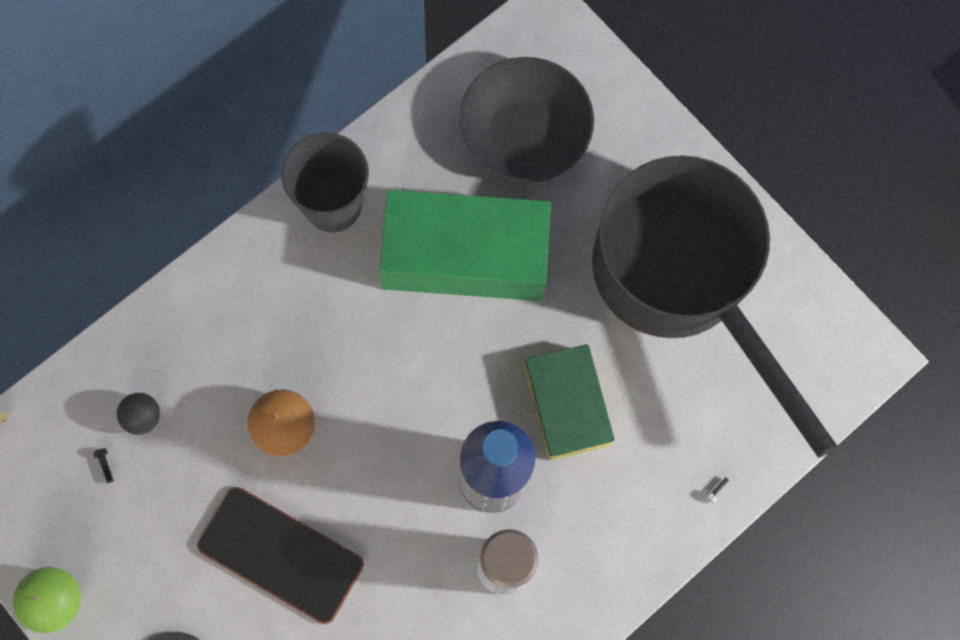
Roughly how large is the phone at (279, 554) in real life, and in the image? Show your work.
Actual span: about 15.5 cm
Edge pixels: (213, 515), (347, 594)
Span in pixels = sqrt((347 - 213)^2 + (594 - 515)^2) = 156 px
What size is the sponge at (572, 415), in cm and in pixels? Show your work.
Actual span: about 10.5 cm
Edge pixels: (555, 351), (582, 452)
Span in pixels = sqrt((582 - 555)^2 + (452 - 351)^2) = 105 px
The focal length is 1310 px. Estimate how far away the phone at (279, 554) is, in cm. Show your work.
Distance = focal length * actual span / span in pixels = 1310 * 15.5 / 156 = 130.2 cm
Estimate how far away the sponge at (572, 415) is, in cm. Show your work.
Distance = focal length * actual span / span in pixels = 1310 * 10.5 / 105 = 131.0 cm
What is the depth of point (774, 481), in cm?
133.1
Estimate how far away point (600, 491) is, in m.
1.325
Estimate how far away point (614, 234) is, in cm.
138.9
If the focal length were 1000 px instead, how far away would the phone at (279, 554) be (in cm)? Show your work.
Distance = focal length * actual span / span in pixels = 1000 * 15.5 / 156 = 99.4 cm
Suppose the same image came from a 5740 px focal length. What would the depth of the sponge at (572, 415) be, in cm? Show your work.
Distance = focal length * actual span / span in pixels = 5740 * 10.5 / 105 = 574.0 cm
